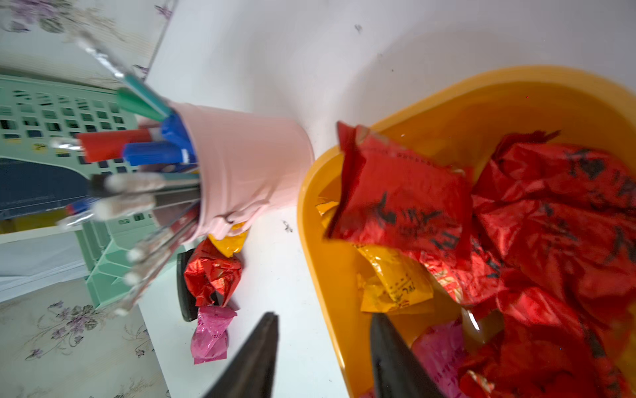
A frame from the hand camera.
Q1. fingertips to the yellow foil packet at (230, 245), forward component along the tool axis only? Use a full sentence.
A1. Looking down the gripper's axis, the fingertips are behind the yellow foil packet at (230, 245) by 15.9 cm.

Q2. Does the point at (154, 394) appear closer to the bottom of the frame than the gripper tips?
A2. Yes.

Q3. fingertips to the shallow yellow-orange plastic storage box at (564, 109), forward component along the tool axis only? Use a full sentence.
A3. Looking down the gripper's axis, the fingertips are behind the shallow yellow-orange plastic storage box at (564, 109) by 3.4 cm.

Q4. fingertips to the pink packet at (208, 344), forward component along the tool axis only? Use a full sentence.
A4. Looking down the gripper's axis, the fingertips are behind the pink packet at (208, 344) by 13.9 cm.

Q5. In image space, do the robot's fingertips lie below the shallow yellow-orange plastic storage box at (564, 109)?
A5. Yes.

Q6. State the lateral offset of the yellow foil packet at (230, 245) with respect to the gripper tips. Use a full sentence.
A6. The side offset from the fingertips to the yellow foil packet at (230, 245) works out to 11.0 cm left.

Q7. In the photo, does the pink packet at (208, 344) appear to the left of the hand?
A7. Yes.

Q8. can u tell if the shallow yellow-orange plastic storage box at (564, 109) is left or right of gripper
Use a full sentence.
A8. With respect to the fingers, the shallow yellow-orange plastic storage box at (564, 109) is located on the right.

